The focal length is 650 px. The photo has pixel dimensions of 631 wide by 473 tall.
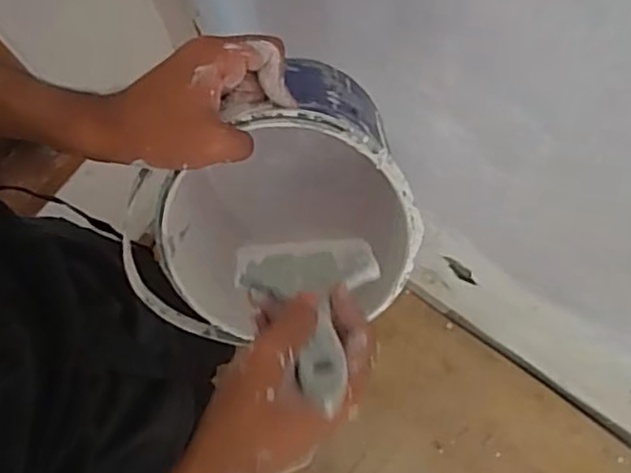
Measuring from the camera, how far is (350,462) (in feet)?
4.753

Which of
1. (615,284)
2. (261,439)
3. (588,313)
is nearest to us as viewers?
(261,439)

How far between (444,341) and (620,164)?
979 millimetres

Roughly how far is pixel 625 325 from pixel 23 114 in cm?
80.7

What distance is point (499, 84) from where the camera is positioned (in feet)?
1.913

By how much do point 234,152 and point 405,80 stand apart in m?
0.339

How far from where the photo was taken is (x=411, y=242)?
1.520 feet

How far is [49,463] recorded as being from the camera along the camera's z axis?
42.6 cm

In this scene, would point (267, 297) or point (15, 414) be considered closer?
point (15, 414)

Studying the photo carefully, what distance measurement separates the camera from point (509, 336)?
4.287 ft

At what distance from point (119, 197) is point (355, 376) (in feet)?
2.773

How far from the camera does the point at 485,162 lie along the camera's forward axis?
2.415 ft

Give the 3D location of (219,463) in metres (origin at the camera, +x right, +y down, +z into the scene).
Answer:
(-0.049, 0.118, 0.338)

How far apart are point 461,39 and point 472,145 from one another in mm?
176

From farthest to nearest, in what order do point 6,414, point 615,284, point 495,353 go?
point 495,353
point 615,284
point 6,414

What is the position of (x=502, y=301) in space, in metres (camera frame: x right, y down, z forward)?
(0.332, 0.115, 1.131)

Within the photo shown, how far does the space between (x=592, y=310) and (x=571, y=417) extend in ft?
2.014

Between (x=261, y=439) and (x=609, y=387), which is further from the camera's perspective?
(x=609, y=387)

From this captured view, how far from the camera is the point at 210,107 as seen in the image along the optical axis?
0.403 meters

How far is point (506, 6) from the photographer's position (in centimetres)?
49.3

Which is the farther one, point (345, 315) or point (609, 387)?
point (609, 387)

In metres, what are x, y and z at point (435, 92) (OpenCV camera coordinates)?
(0.126, -0.151, 0.674)

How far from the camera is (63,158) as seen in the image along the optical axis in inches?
43.62
